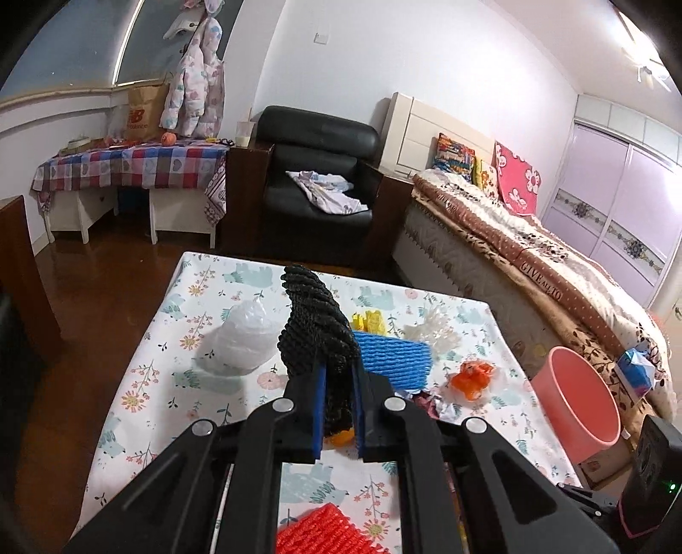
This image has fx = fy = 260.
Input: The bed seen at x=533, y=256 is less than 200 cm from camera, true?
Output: yes
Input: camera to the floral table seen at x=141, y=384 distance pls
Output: about 17.5 cm
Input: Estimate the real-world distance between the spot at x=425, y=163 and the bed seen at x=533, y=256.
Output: about 131.2 cm
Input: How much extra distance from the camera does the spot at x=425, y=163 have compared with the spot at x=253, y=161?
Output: about 71.9 cm
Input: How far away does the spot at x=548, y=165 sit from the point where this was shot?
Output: about 201.5 cm
